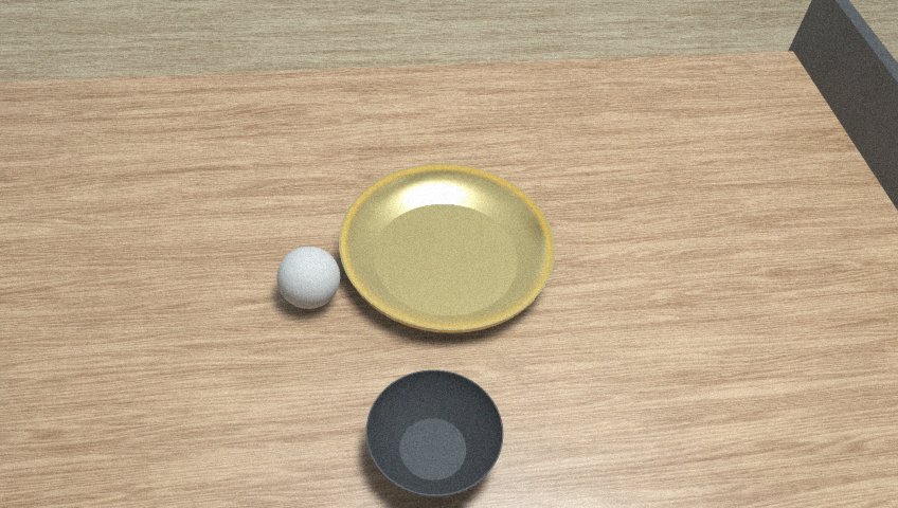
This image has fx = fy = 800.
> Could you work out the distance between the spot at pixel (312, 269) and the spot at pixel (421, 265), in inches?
5.6 inches.
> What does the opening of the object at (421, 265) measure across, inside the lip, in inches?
9.4 inches.
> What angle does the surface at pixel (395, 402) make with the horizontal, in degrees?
52 degrees.
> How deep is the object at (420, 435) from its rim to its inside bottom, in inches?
1.6 inches.
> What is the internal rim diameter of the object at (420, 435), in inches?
4.9 inches.
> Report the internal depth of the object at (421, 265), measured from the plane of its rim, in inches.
1.2 inches.
